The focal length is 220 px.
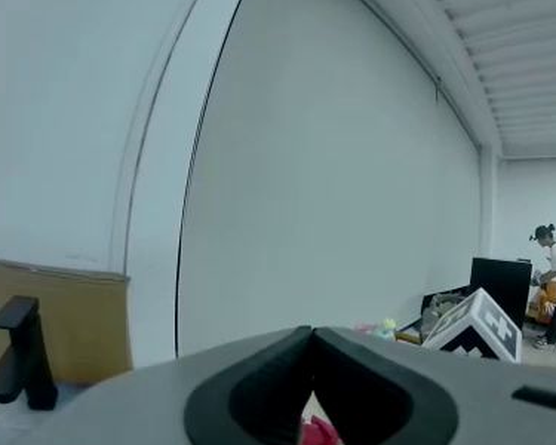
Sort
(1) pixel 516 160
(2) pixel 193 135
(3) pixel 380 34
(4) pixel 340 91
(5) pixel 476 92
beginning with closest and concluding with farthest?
(2) pixel 193 135, (4) pixel 340 91, (3) pixel 380 34, (5) pixel 476 92, (1) pixel 516 160

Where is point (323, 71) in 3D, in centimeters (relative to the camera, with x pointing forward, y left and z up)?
(86.3, -18.6, 67.1)

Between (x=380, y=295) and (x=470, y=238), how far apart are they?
7.135 ft

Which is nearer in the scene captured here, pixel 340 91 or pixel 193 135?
pixel 193 135

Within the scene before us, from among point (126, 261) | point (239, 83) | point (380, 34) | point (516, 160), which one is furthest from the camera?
point (516, 160)

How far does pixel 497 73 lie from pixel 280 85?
9.069 feet

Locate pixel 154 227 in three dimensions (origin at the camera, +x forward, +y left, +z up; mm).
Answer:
(404, 231, -10)

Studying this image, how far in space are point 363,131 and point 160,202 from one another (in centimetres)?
97.5

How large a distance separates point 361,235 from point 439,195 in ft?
3.747

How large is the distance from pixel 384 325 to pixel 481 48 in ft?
9.061

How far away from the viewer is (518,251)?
8.140 ft

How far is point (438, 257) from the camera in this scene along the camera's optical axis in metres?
1.595

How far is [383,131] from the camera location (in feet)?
3.618

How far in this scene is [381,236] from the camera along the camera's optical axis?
1118 mm

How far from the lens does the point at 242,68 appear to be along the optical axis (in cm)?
67.9

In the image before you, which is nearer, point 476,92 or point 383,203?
point 383,203

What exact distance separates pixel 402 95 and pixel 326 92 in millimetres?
763

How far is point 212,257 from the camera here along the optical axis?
2.195 ft

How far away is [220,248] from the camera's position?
68.2 cm

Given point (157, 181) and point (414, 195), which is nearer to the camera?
point (157, 181)

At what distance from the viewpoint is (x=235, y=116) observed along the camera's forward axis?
68.3cm

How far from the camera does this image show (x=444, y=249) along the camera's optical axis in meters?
1.673

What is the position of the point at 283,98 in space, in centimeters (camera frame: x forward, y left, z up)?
(77.0, -1.2, 46.0)
